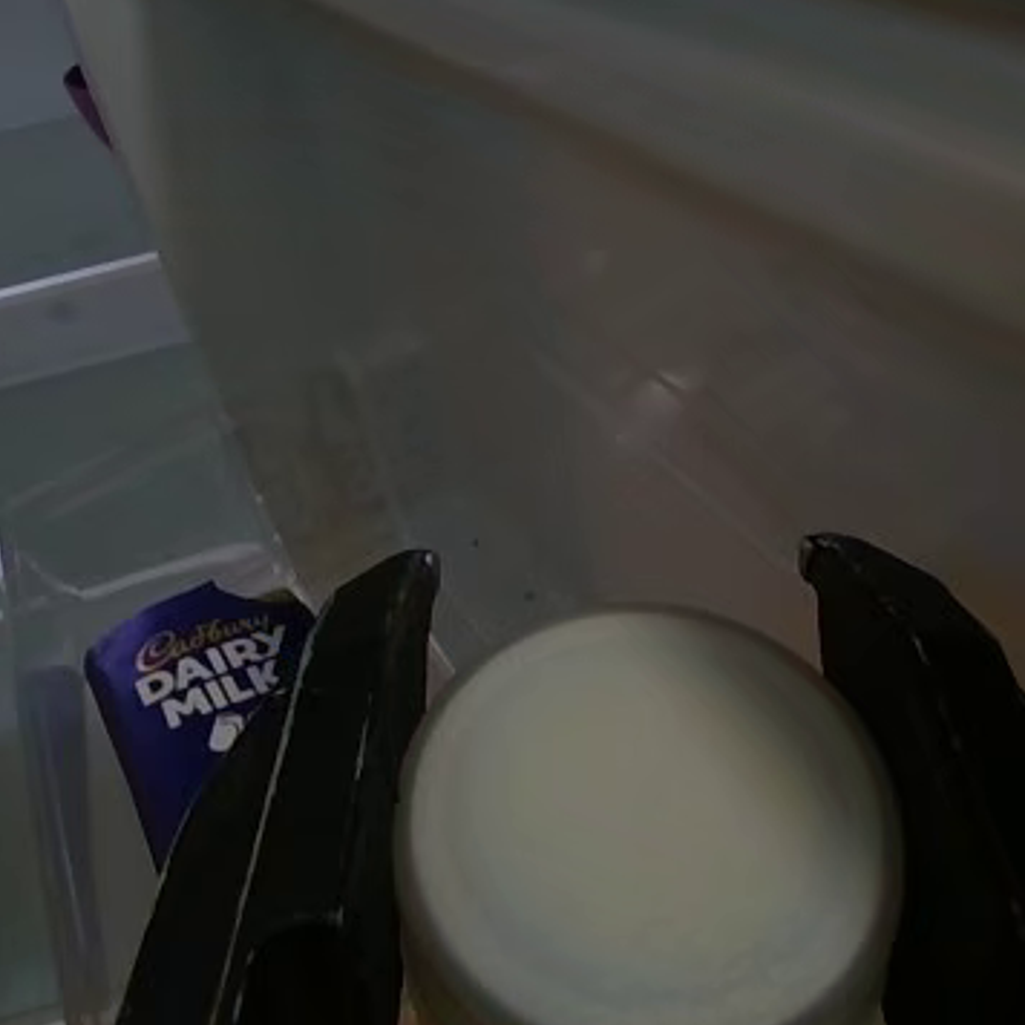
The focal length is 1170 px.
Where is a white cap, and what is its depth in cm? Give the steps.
Location: (646, 836)
Opposite edges: (395, 843), (902, 843)
Size in the image = 902 - 395 = 507 px
Actual size: about 3.3 cm
Distance from the camera = focal length * actual size / size in the image = 1170 * 3.3 / 507 = 7.6 cm
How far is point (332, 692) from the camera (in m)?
0.083
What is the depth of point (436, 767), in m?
0.080
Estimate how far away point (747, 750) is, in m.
0.081
